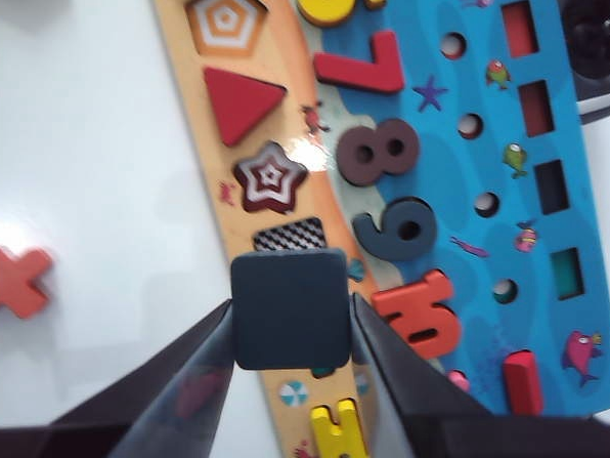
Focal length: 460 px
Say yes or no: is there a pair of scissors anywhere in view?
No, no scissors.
Camera-wise, the cube @ x=291, y=308 or the surface at x=532, y=248, which is closer? Tell me briefly.
It looks like the cube @ x=291, y=308 is nearer.
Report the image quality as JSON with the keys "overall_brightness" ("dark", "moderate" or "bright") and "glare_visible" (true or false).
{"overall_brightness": "bright", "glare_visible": true}
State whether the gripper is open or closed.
The gripper is closed on a dark square block.
